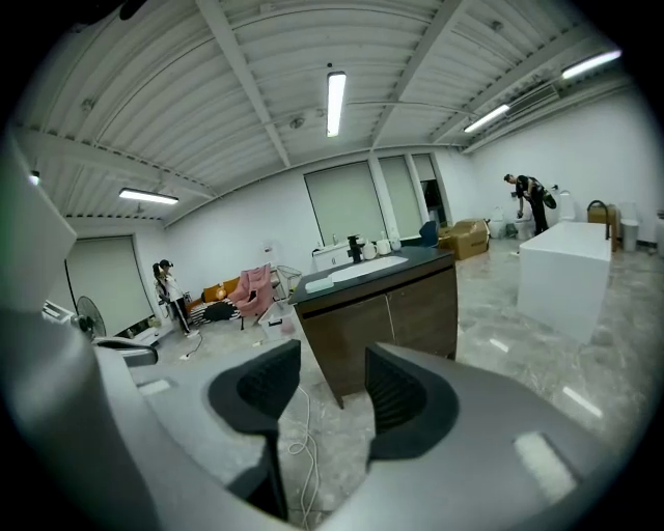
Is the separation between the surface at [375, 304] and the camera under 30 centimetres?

No.

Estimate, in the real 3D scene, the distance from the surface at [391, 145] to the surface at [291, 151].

approx 228 centimetres

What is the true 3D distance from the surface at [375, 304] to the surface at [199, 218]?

Approximately 453 centimetres.

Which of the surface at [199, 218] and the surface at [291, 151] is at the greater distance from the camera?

Probably the surface at [199, 218].

